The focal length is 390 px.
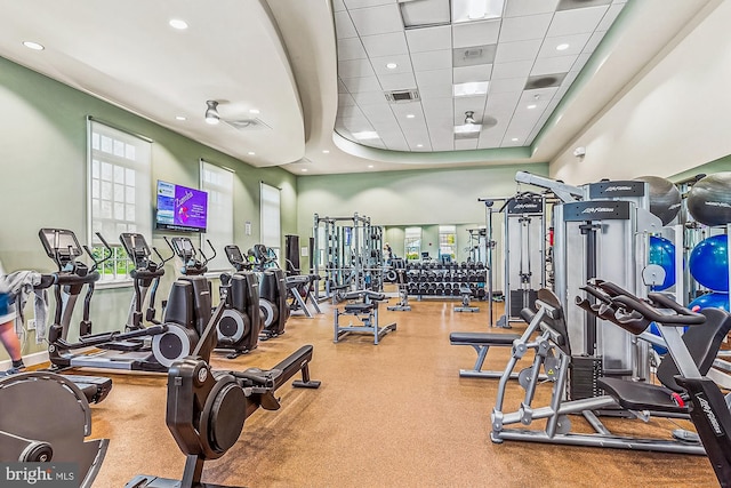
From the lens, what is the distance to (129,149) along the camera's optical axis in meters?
5.62

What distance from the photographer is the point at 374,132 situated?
824 centimetres

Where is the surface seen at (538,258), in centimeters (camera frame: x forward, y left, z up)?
(639, -280, -24)

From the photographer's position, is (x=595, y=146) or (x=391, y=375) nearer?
(x=391, y=375)

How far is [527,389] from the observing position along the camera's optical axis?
243cm

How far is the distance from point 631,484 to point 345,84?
5503mm

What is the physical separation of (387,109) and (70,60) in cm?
446

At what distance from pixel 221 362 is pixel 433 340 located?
2621 millimetres

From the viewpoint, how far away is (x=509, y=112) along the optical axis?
277 inches

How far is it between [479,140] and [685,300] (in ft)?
19.3

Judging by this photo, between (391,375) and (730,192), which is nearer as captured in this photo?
(730,192)

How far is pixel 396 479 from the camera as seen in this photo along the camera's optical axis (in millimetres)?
2023

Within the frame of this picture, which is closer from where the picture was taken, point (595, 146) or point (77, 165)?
point (77, 165)

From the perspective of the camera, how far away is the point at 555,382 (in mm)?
2342

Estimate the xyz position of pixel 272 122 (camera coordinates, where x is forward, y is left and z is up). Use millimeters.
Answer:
(6062, 1431, 1862)

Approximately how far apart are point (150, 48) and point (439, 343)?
4.49 metres

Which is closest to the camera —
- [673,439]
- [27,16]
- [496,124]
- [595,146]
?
[673,439]

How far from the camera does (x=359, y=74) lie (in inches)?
217

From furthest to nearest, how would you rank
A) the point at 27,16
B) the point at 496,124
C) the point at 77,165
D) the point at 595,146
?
the point at 496,124 > the point at 595,146 > the point at 77,165 > the point at 27,16

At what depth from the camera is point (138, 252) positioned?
15.3ft

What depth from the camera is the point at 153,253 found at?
239 inches

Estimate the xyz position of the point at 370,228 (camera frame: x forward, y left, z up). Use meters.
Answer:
(9.46, -0.12, 0.38)

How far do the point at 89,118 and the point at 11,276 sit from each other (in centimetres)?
232
